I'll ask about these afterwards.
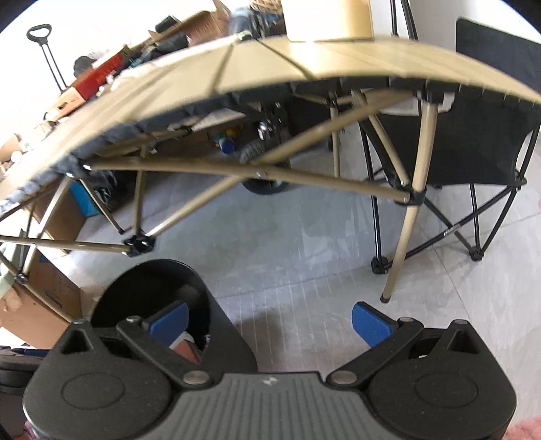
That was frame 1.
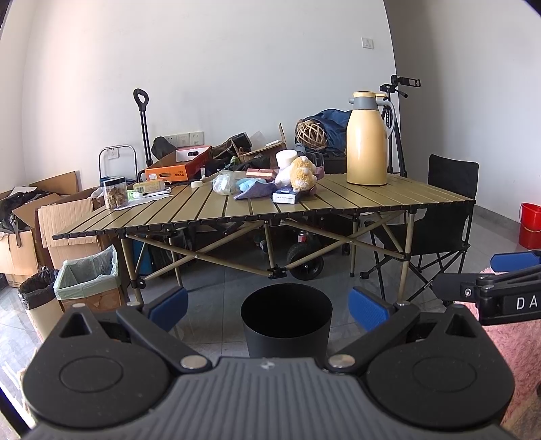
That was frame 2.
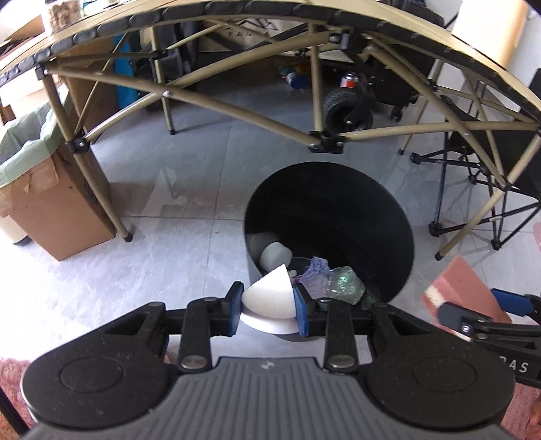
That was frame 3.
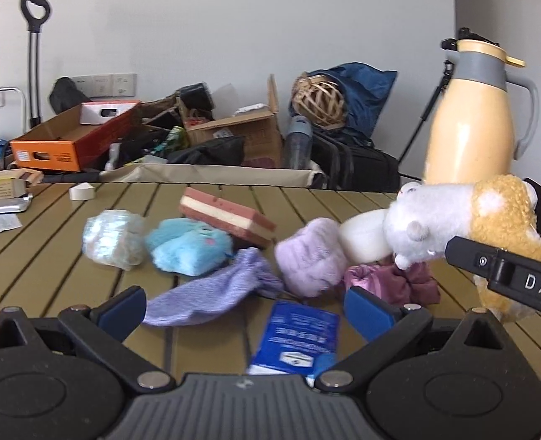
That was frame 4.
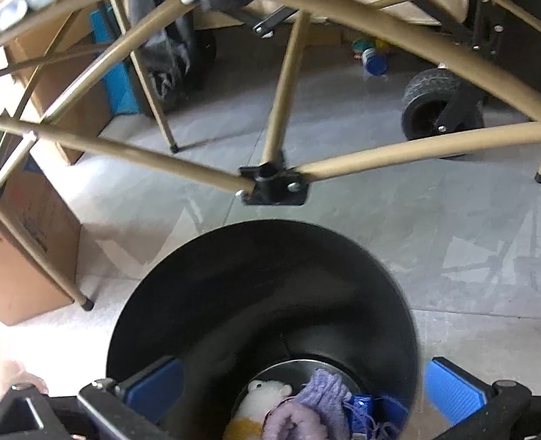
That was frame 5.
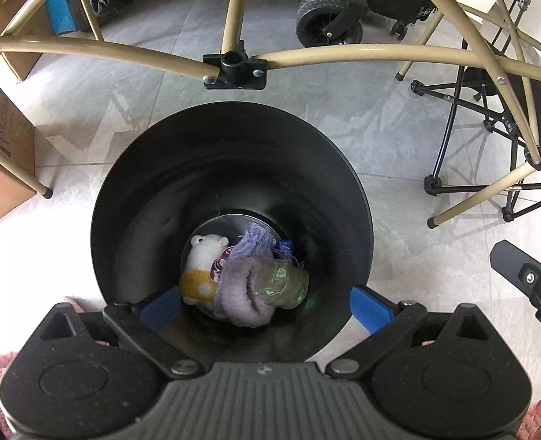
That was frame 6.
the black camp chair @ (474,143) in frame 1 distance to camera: 40.5cm
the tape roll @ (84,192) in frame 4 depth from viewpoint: 46.2cm
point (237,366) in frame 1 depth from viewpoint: 34.0cm
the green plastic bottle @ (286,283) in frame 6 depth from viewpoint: 32.2cm
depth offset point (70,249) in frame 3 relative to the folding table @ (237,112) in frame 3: 22.6cm
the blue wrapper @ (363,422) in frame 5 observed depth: 36.3cm
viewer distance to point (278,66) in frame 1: 14.5cm
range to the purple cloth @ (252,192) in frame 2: 62.8cm
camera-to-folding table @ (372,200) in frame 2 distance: 59.4cm
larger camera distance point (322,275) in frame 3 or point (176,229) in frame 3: point (176,229) in frame 3
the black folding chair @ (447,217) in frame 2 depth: 83.6cm
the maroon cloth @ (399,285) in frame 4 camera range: 25.3cm
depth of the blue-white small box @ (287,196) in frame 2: 58.1cm
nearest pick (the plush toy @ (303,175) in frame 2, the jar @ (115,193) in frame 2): the plush toy
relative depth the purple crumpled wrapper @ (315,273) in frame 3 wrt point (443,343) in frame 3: 40.9cm
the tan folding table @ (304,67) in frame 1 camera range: 13.2cm
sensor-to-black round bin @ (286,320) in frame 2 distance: 68.7cm
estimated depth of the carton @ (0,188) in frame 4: 40.6cm
